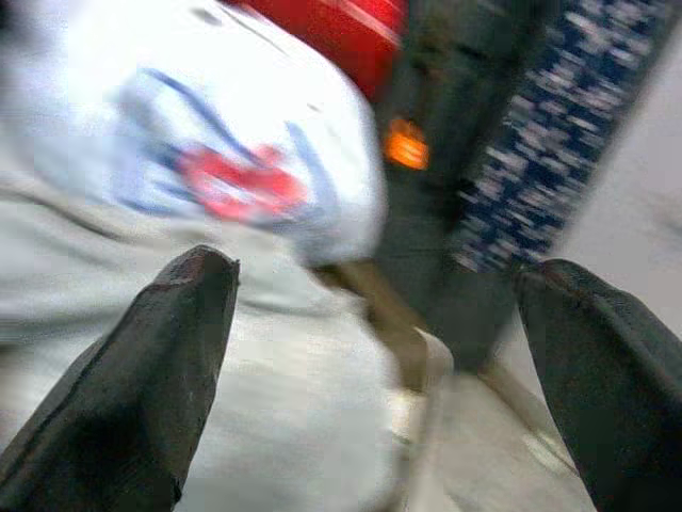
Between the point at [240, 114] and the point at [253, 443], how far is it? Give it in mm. 215 mm
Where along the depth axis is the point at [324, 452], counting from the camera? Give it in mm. 263 mm
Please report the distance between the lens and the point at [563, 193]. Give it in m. 1.068 m
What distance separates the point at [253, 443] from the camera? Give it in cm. 22.8 cm
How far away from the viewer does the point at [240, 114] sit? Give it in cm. 30.8 cm
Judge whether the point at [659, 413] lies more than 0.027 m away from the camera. yes
